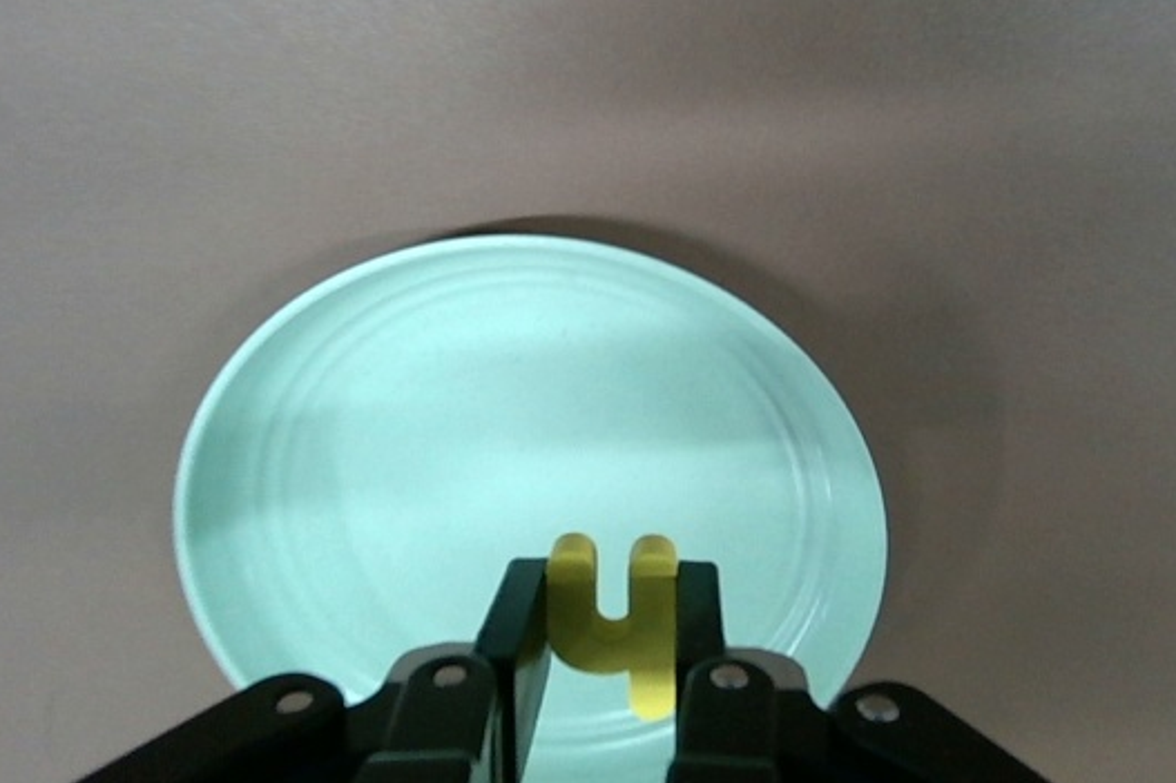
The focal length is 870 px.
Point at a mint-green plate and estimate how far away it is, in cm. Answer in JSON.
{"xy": [463, 402], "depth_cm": 25.0}
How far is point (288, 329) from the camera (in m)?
0.222
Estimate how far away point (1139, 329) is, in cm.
24.8
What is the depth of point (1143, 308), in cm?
24.6
